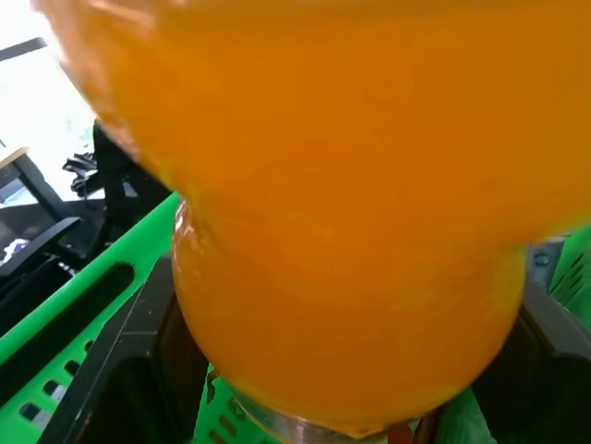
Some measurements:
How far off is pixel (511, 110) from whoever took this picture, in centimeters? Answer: About 4.4 cm from the camera.
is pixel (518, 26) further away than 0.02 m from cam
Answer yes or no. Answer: yes
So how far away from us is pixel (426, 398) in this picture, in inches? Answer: Around 2.5 in.
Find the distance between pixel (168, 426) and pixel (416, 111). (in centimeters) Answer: My estimate is 6.9 cm.
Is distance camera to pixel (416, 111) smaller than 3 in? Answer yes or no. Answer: yes
